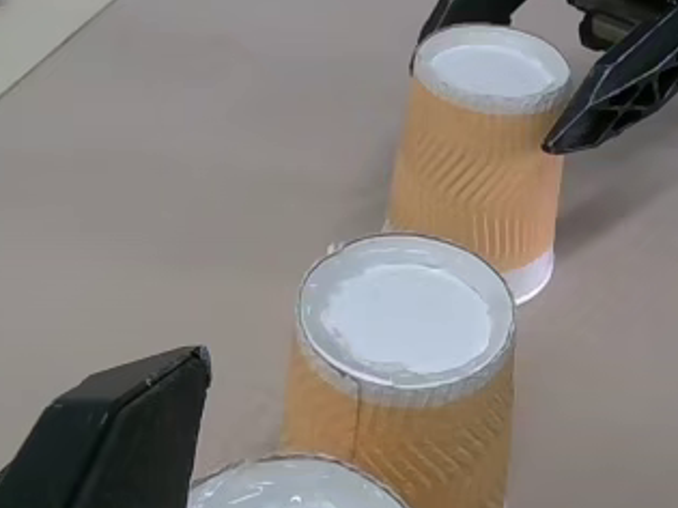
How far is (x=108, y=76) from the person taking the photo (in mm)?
428

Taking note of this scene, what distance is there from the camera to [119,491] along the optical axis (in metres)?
0.075

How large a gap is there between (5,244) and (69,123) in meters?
0.083

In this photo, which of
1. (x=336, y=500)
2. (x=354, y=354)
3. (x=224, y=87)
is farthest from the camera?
(x=224, y=87)

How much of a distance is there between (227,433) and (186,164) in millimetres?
145

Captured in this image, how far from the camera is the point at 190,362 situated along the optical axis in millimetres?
99

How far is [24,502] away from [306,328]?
122 mm

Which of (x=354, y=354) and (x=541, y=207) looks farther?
(x=541, y=207)

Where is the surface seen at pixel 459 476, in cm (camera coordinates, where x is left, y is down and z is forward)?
(-2.8, 5.1, 19.2)

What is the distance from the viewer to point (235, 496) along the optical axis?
148 millimetres

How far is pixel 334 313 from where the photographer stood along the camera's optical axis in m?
0.191

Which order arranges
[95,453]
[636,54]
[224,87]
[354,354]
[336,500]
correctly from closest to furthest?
[95,453] < [336,500] < [354,354] < [636,54] < [224,87]

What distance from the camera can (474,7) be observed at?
1.065ft

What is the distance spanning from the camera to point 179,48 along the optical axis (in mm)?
450

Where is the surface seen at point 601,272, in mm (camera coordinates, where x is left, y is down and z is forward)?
(-103, 7, 328)

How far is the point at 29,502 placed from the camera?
68mm

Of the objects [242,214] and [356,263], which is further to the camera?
[242,214]

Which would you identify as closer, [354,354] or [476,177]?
[354,354]

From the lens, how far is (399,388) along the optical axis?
0.177m

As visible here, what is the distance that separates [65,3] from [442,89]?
28.9 centimetres

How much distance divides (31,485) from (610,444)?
228 mm

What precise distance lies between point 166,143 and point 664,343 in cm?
22.5

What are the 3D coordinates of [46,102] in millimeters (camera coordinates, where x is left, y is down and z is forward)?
(132, -69, 409)
